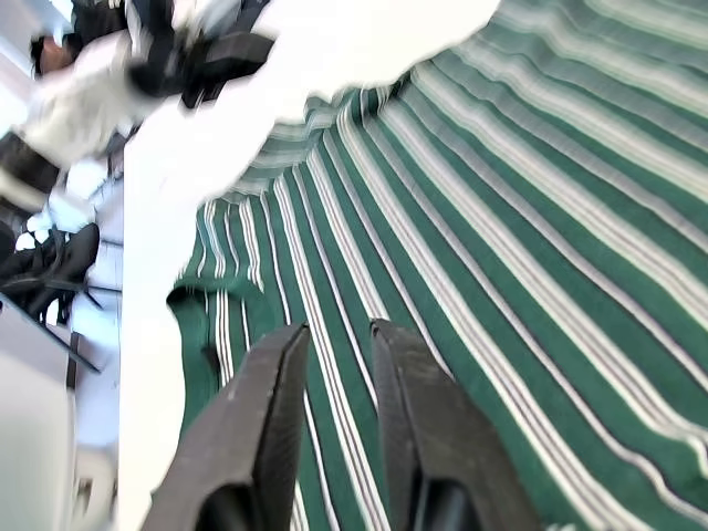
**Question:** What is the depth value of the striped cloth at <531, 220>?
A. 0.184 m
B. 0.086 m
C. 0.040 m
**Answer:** A. 0.184 m

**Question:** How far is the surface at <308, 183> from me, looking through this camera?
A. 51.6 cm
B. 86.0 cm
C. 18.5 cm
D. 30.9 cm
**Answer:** D. 30.9 cm

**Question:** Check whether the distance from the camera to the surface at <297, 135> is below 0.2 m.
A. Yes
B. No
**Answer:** B. No

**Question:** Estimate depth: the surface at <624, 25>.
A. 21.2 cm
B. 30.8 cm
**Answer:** A. 21.2 cm

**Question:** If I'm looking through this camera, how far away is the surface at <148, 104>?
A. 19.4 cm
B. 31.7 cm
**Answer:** B. 31.7 cm

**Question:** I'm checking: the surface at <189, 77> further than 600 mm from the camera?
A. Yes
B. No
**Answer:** B. No

